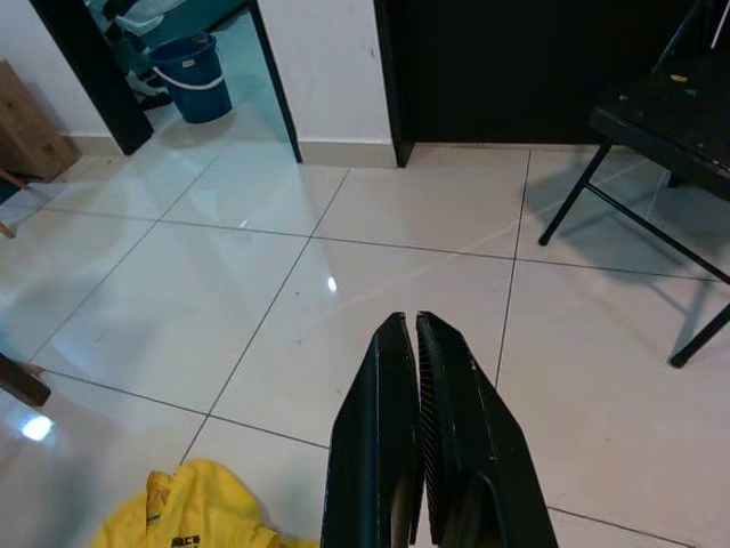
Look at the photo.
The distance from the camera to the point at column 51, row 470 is 872mm.
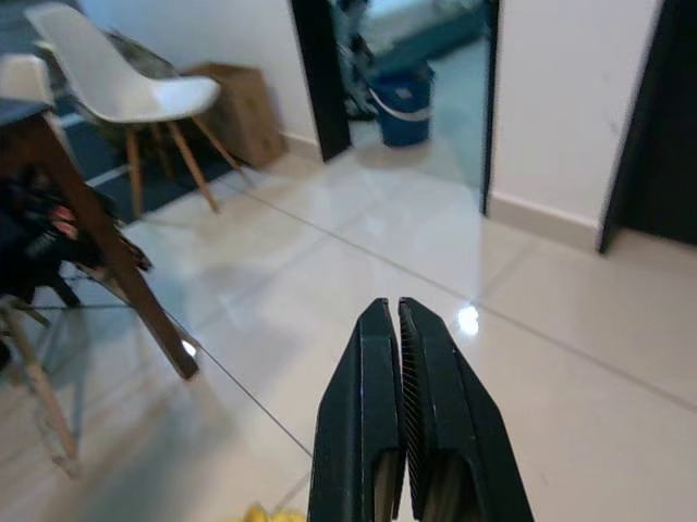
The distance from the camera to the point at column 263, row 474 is 811mm.
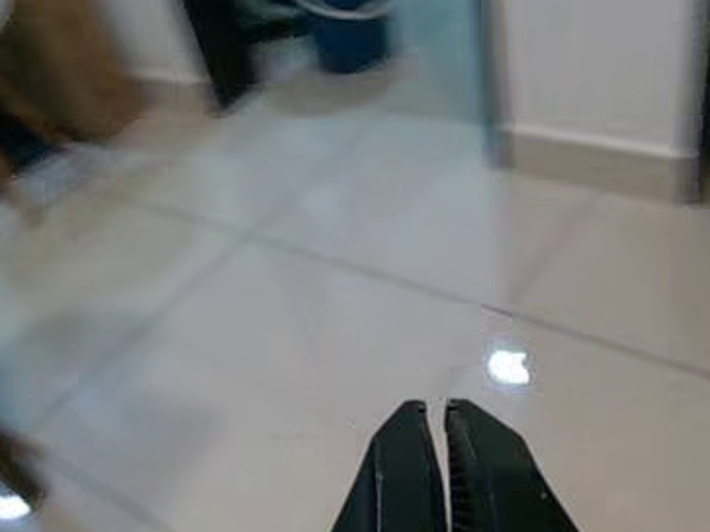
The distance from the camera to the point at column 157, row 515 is 968mm.
